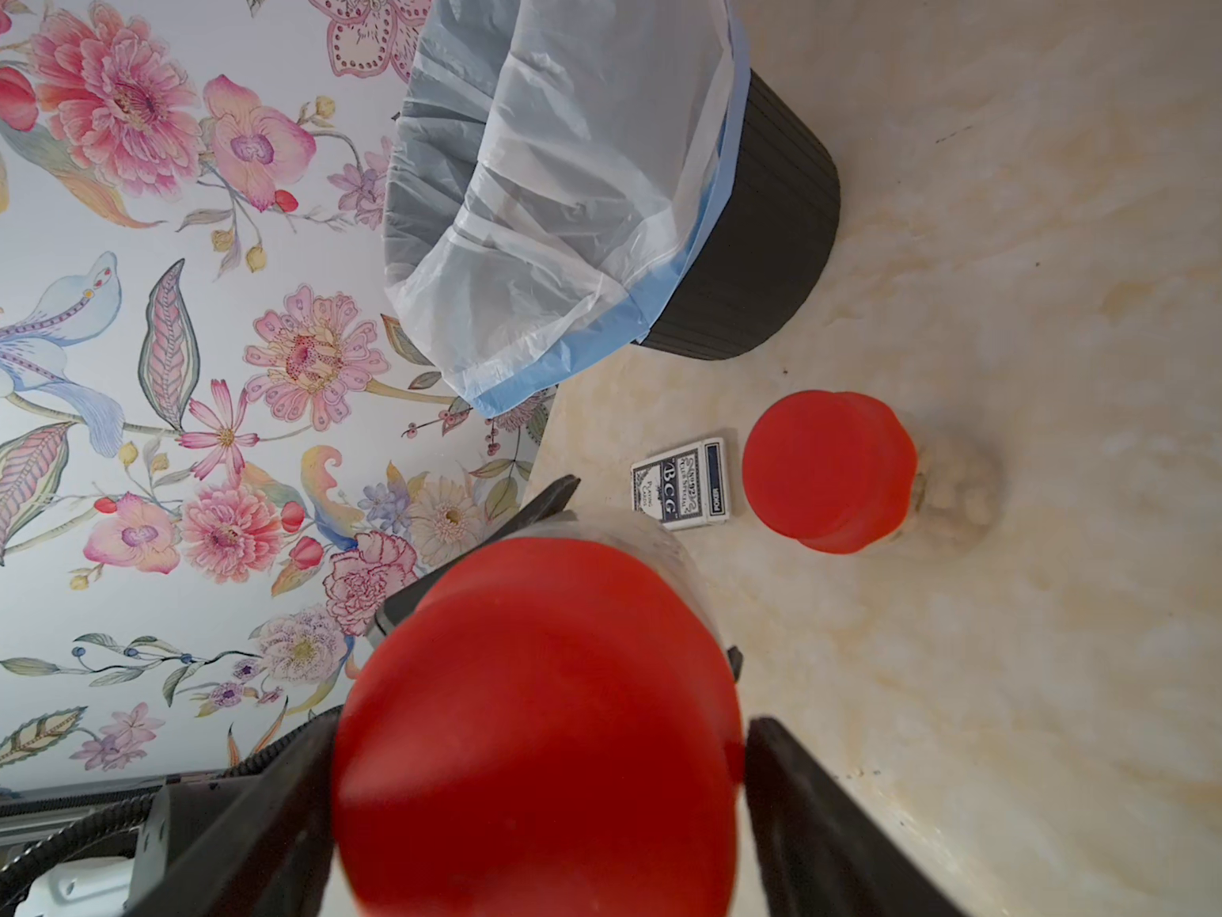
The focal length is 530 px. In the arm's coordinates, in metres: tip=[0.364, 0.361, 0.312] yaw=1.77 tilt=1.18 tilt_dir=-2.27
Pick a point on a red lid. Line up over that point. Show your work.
Red lid: pixel (533, 740)
Where the gripper would land: (547, 758)
Error right in the image ≈ 0.017 m (measured in the arm's xy plane; from this camera angle, the point appears left of the landing spot)
Error up in the image ≈ 0.006 m
Image right, in the arm's axes = (cos(yaw), sin(yaw)) = (cos(1.77), sin(1.77)) = (-0.198, 0.980)
Image up, in the arm's axes = (-sin(yaw), cos(yaw)) = (-0.980, -0.198)
Move = error right × image right + error up × image up = 0.017 × (-0.198, 0.980) + 0.006 × (-0.980, -0.198) = (-0.009, 0.015) m
New position = tip + move = (0.364, 0.361) + (-0.009, 0.015) = (0.355, 0.376) m
Length of the move = √((-0.009)² + 0.015²) = 0.017 m
Lined up to begin with (within 0.02 m)? 0.017 < 0.02, so yes
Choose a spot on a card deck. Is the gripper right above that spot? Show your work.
Card deck: pixel (682, 490)
Where the gripper would land: (547, 758)
Error right in the image ≈ -0.213 m (measured in the arm's xy plane; from this camera angle, the point appears right of the landing spot)
Error up in the image ≈ 0.146 m
Image right, in the arm's axes = (cos(yaw), sin(yaw)) = (cos(1.77), sin(1.77)) = (-0.198, 0.980)
Image up, in the arm's axes = (-sin(yaw), cos(yaw)) = (-0.980, -0.198)
Move = error right × image right + error up × image up = -0.213 × (-0.198, 0.980) + 0.146 × (-0.980, -0.198) = (-0.101, -0.238) m
New position = tip + move = (0.364, 0.361) + (-0.101, -0.238) = (0.263, 0.123) m
Length of the move = √((-0.101)² + (-0.238)²) = 0.259 m
Lined up (within 0.02 m)? 0.259 ≥ 0.02, so no
